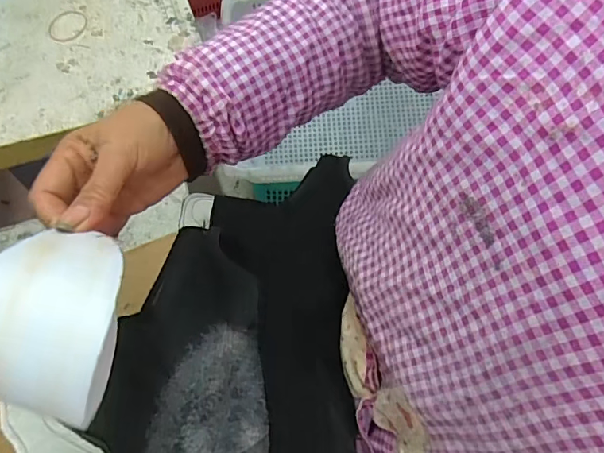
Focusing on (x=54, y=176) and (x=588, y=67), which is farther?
(x=54, y=176)

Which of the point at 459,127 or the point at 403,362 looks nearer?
the point at 459,127

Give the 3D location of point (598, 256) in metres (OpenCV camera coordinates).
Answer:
(0.114, 0.010, 0.186)

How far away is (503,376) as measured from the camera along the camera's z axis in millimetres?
240

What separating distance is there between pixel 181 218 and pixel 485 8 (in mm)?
359

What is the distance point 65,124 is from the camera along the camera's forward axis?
0.47m

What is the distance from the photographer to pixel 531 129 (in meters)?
0.20

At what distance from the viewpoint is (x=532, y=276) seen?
0.22 meters

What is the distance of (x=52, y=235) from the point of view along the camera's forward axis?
0.24 meters

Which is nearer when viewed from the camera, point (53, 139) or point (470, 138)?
point (470, 138)

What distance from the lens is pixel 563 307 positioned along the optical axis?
0.20 metres

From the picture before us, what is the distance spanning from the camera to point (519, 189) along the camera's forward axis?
216 millimetres

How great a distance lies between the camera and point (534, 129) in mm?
203

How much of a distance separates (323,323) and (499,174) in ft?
0.91

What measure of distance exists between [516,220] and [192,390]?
275mm

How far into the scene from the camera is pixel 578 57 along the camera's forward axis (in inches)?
7.09

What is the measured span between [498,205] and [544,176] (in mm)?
29

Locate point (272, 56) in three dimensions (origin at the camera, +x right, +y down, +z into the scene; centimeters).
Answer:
(-2.2, -12.2, 31.5)

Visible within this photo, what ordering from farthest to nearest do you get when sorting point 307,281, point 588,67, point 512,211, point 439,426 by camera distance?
point 307,281 → point 439,426 → point 512,211 → point 588,67

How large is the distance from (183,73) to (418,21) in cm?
16.0

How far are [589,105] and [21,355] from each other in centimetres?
25.9

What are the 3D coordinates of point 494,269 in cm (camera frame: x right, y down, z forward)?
(9.5, 1.9, 23.7)

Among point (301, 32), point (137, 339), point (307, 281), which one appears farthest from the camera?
point (307, 281)
